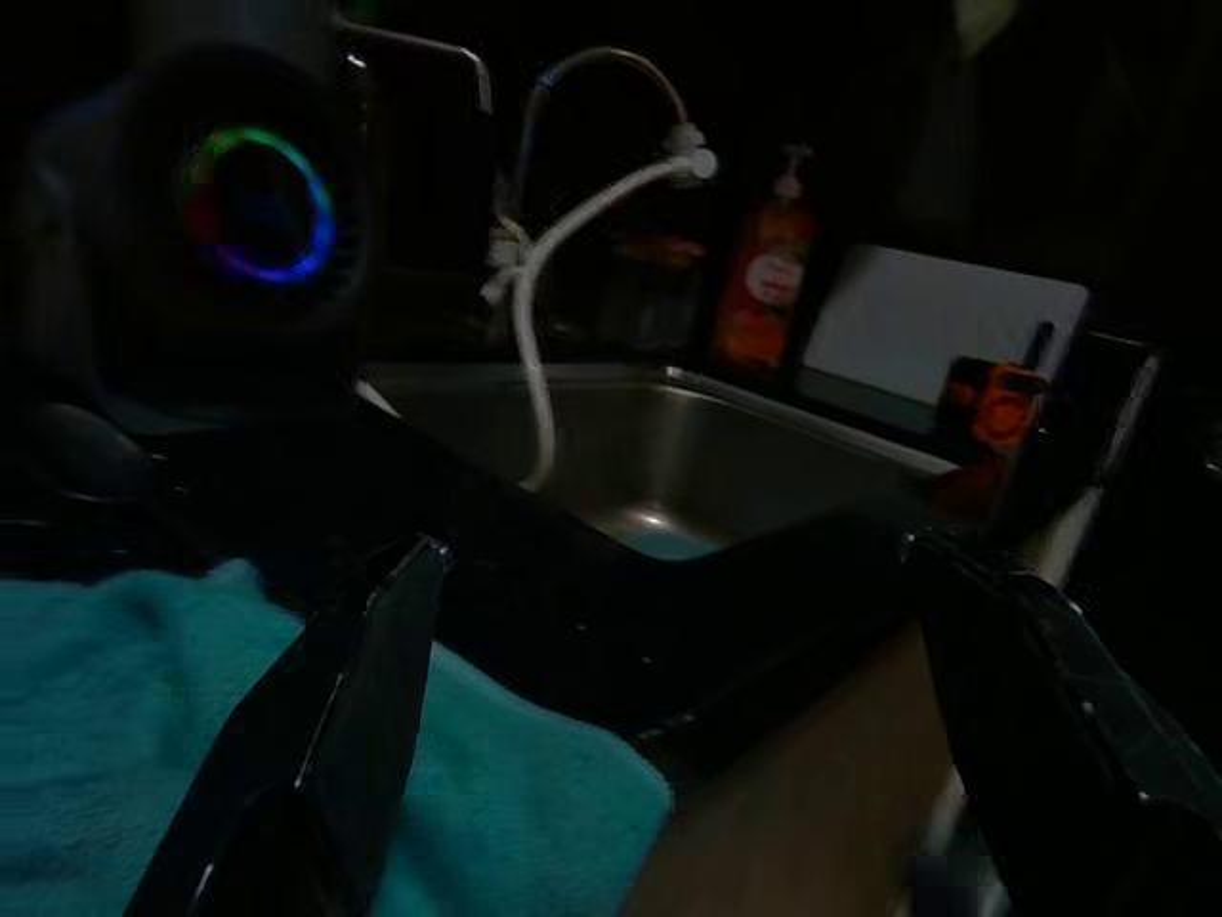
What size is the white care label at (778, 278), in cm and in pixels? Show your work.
Physical size ≈ 6.7 cm
Endpoints: (746, 273), (801, 283)
Apparent size = sqrt((801 - 746)^2 + (283 - 273)^2) = 56 px
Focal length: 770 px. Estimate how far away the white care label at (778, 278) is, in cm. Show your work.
Distance = focal length * physical size / apparent size = 770 * 6.7 / 56 = 92.1 cm
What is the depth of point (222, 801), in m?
0.062
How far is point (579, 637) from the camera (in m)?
0.268
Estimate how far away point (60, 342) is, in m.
0.356
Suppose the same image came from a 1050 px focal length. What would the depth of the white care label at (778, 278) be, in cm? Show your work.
Distance = focal length * physical size / apparent size = 1050 * 6.7 / 56 = 125.6 cm
